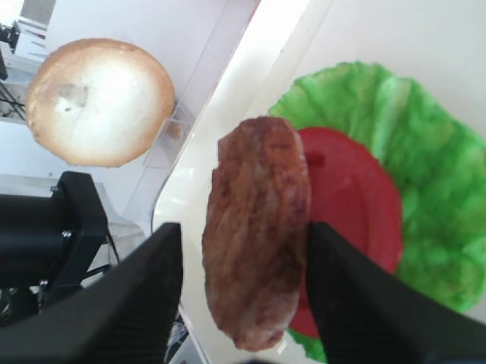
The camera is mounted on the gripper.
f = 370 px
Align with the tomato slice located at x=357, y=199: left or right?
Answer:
Confirmed: right.
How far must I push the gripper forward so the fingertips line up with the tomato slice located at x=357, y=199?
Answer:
Something like 0.021m.
